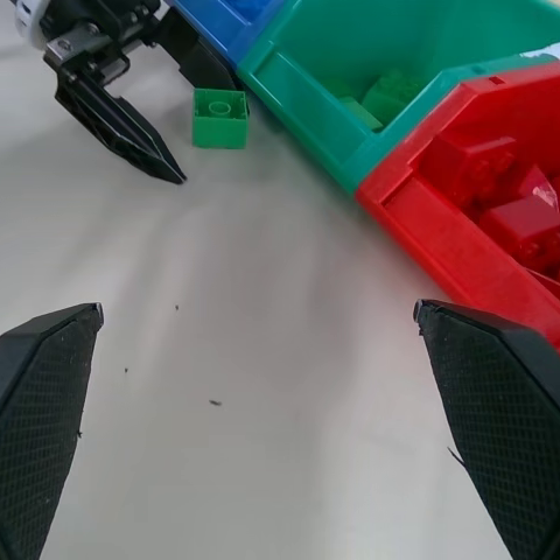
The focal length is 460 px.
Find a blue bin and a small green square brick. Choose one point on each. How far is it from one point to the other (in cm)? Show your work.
Blue bin: at (231, 23), depth ~ 27.3 cm
Small green square brick: at (221, 110), depth ~ 26.0 cm
Difference across the image ~ 5.7 cm
Depth difference = 27.3 - 26.0 = 1.3 cm
Total distance = sqrt(difference across the image**2 + depth difference**2) = sqrt(5.7**2 + 1.3**2) = 5.8 cm
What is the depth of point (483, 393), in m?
0.076
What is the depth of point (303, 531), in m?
0.145
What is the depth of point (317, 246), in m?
0.225
